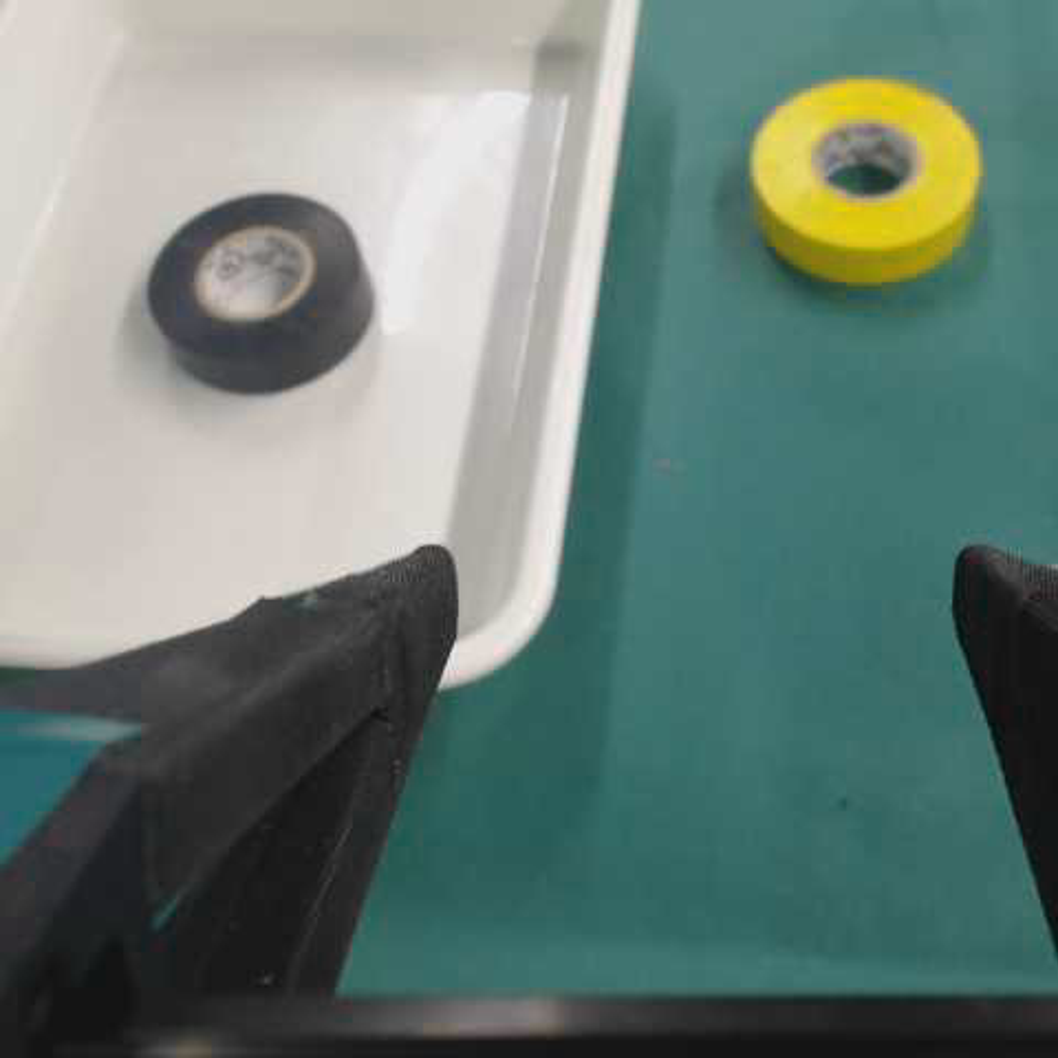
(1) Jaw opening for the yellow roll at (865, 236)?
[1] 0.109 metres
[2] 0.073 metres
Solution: 2
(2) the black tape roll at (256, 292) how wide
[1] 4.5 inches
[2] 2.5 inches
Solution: 2
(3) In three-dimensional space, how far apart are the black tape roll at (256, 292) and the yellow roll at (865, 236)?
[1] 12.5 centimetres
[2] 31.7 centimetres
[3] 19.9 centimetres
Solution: 3
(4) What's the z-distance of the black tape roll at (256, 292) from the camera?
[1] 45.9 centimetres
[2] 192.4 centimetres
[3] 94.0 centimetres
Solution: 1
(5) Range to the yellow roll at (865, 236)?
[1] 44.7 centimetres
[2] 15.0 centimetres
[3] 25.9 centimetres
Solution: 1
